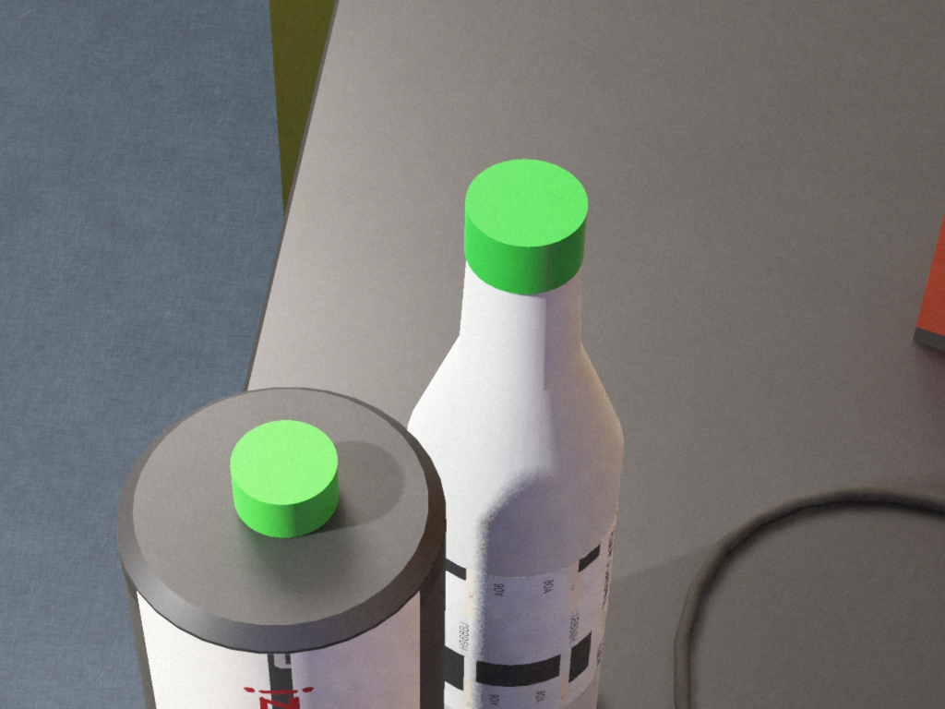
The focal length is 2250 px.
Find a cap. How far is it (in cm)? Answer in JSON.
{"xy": [285, 478], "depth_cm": 49.1}
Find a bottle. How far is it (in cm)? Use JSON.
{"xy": [523, 454], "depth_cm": 59.0}
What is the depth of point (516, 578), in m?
0.62
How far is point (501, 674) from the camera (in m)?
0.66
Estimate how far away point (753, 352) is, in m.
0.83
